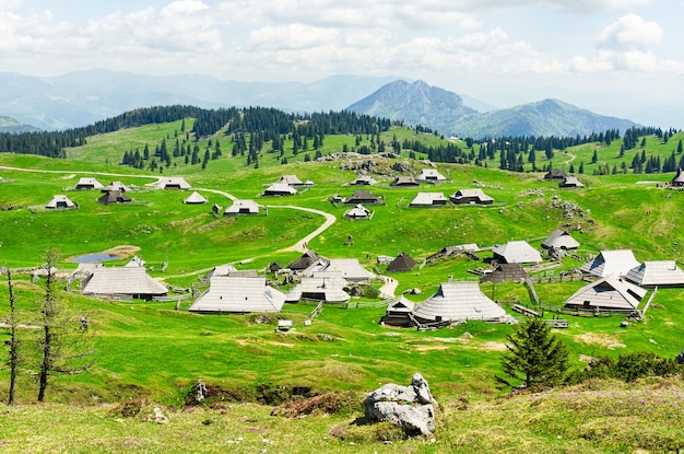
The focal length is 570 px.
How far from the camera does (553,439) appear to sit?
2786 centimetres

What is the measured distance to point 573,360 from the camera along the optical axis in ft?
194

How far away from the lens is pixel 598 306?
256 feet

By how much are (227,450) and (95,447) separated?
5.98 m

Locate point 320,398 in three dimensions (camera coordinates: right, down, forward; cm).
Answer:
(-136, 1091, 3631)

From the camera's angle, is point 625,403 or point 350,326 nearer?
point 625,403

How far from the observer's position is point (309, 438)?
99.2ft

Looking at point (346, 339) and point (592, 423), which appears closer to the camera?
point (592, 423)

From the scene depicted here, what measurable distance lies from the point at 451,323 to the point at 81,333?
43116mm

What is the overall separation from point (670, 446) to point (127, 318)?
178 ft

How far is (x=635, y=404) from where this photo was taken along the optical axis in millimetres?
30078

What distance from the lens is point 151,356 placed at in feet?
160

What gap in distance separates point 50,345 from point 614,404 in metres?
33.3

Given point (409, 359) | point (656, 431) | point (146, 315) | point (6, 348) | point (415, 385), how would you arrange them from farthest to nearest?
point (146, 315)
point (409, 359)
point (6, 348)
point (415, 385)
point (656, 431)

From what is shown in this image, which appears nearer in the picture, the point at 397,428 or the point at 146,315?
the point at 397,428

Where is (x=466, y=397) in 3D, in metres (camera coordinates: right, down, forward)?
(9.10, 12.51, 41.91)

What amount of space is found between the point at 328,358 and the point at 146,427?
23724mm

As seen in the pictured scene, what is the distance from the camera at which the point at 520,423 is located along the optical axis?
99.3 feet

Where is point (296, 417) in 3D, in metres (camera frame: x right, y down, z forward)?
(-2.78, 11.65, 35.00)

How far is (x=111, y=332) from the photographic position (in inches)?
2199

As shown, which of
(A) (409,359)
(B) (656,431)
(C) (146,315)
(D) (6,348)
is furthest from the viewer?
(C) (146,315)

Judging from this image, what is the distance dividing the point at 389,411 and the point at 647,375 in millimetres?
20630

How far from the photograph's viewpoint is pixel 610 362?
4538cm
